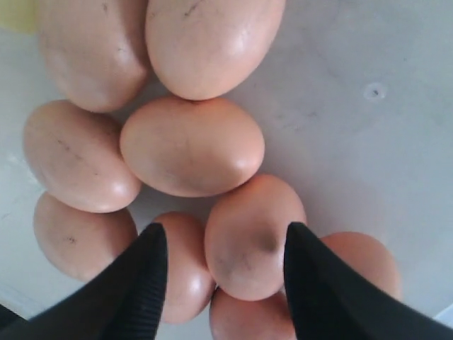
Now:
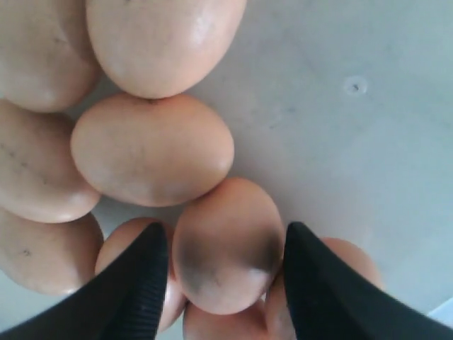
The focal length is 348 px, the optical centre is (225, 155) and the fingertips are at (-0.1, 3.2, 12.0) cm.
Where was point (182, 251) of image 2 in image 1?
[214, 240]
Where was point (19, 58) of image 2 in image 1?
[85, 63]
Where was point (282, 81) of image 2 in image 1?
[308, 86]
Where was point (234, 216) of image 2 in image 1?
[261, 208]
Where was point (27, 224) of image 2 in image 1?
[73, 213]
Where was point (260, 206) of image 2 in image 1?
[285, 200]
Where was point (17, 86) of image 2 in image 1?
[79, 87]
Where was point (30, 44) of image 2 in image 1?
[95, 51]
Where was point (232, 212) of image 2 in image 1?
[260, 205]
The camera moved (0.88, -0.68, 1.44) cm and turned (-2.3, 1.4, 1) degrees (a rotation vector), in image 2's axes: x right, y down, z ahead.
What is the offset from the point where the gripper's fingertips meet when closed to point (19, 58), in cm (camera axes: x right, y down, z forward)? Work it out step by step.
In image 1: (85, 63)
Lens distortion: small
Without the rotation = (85, 63) rotated by (2.3, -1.4, -1) degrees = (72, 49)
Disparity in x = 72 - 19 = 53 px
Pixels from centre = 72 - 225 = -153 px
Depth = (focal length · move right - pixels from centre · move ahead) / disparity = (348 · 0.88 - (-153) · 1.44) / 53 = (306.24 - (-220.32)) / 53 = 526.56 / 53 = 9.9 cm
Right of the camera = (x - centre x) · depth / focal length = (19 - 225) · 9.9 / 348 = -5.9 cm
Down from the camera = (y - centre y) · depth / focal length = (58 - 155) · 9.9 / 348 = -2.8 cm
From the fingertips = (right, down, depth) - fingertips = (-5.9, -2.8, 9.9) - (-0.1, 3.2, 12.0) = (-5.8, -6.0, -2.1) cm
Would the fingertips close on that exact spot? no
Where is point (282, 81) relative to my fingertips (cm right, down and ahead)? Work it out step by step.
In image 1: (308, 86)
Lens distortion: small
Without the rotation = (308, 86) rotated by (2.3, -1.4, -1) degrees = (298, 70)
Disparity in x = 298 - 282 = 16 px
Pixels from centre = 298 - 225 = 73 px
Depth = (focal length · move right - pixels from centre · move ahead) / disparity = (348 · 0.88 - 73 · 1.44) / 16 = (306.24 - 105.12) / 16 = 201.12 / 16 = 12.6 cm
Right of the camera = (x - centre x) · depth / focal length = (282 - 225) · 12.6 / 348 = 2.1 cm
Down from the camera = (y - centre y) · depth / focal length = (81 - 155) · 12.6 / 348 = -2.7 cm
From the fingertips = (right, down, depth) - fingertips = (2.1, -2.7, 12.6) - (-0.1, 3.2, 12.0) = (2.2, -5.9, 0.6) cm
Would the fingertips close on that exact spot? no
